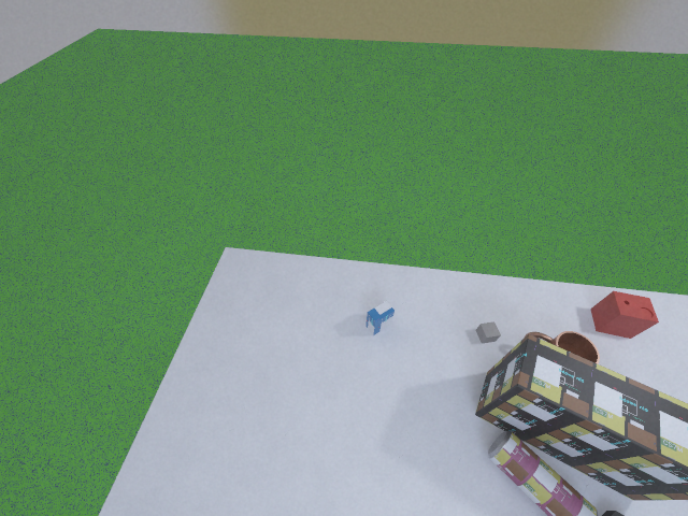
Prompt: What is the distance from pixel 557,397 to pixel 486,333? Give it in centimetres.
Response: 20.3

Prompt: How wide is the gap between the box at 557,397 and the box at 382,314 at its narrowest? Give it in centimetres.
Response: 19.3

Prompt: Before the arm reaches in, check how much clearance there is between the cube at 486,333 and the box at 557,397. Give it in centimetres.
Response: 5.5

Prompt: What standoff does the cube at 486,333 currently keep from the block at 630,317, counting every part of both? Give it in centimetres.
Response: 20.6

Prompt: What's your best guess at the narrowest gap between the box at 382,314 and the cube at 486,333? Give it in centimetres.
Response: 16.8

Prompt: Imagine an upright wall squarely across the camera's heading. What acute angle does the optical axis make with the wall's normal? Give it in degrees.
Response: 52

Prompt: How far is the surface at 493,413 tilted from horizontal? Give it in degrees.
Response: 90

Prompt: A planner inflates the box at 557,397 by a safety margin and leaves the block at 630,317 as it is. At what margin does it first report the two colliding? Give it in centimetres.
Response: 18.7

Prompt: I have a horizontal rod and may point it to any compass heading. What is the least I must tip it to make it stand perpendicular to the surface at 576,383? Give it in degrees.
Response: 90

